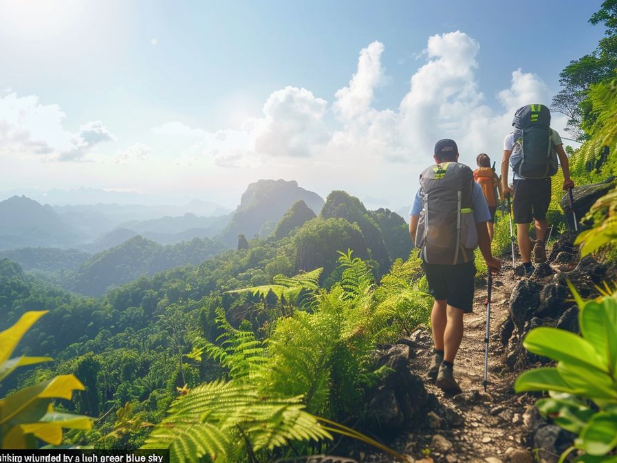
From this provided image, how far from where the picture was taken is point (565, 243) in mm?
5546

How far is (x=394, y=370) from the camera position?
2870 mm

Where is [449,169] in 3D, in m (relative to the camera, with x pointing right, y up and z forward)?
(1.33, 0.58, 3.37)

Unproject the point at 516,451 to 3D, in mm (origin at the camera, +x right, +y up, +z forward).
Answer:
(1379, -1459, 2349)

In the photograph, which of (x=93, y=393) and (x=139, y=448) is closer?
(x=139, y=448)

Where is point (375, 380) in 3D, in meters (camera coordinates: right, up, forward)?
(0.52, -1.15, 2.77)

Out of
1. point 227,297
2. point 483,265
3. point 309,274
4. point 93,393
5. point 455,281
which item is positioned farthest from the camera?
point 227,297

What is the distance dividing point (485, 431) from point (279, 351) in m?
1.65

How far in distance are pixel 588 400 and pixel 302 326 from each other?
72.7 inches

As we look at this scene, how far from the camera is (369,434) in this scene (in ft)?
8.55

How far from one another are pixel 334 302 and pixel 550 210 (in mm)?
6337

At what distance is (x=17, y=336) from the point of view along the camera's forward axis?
5.01 ft

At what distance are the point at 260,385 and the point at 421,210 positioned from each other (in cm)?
230

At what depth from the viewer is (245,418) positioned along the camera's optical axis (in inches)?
80.3

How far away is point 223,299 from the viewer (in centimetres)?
6452

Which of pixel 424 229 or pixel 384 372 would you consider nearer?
pixel 384 372

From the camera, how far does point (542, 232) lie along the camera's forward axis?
524 cm

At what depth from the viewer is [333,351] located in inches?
106

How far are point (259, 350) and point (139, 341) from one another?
89.4 metres

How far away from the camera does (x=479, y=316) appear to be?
5296 mm

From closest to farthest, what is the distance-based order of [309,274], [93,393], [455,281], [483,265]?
[455,281] < [309,274] < [483,265] < [93,393]

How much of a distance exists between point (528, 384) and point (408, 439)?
4.57ft

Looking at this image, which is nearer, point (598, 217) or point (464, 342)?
point (598, 217)
